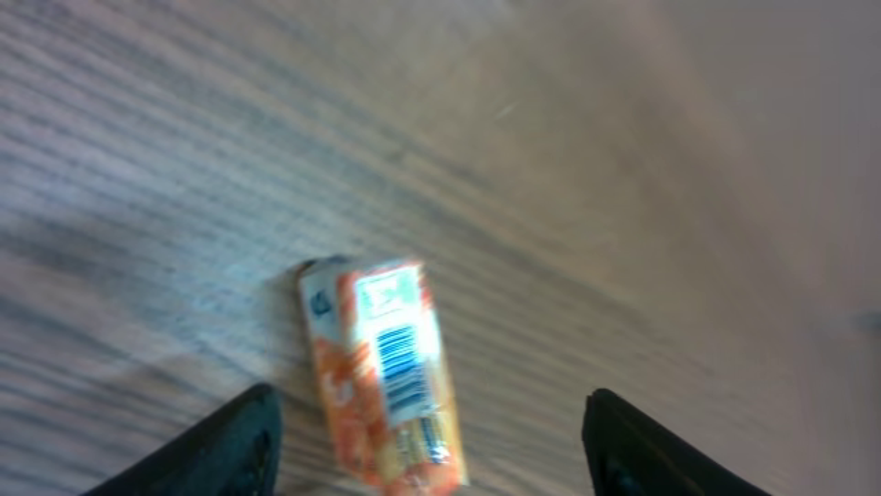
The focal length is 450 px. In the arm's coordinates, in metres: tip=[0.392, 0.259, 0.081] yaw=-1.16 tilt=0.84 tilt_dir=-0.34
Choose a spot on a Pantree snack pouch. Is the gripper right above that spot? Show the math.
Pantree snack pouch: pixel (368, 305)
Going straight down, the gripper lands at: (350, 384)
Gap right in the image ≈ 0.001 m
Gap up in the image ≈ 0.022 m
Image right, in the arm's axes = (cos(yaw), sin(yaw)) = (cos(-1.16), sin(-1.16)) = (0.399, -0.917)
Image up, in the arm's axes = (-sin(yaw), cos(yaw)) = (0.917, 0.399)
Move = gap right × image right + gap up × image up = 0.001 × (0.399, -0.917) + 0.022 × (0.917, 0.399) = (0.021, 0.008) m
New position = tip + move = (0.392, 0.259) + (0.021, 0.008) = (0.413, 0.267) m
Length of the move = √(0.021² + 0.008²) = 0.022 m
Lined up (within 0.02 m)? 0.022 ≥ 0.02, so no
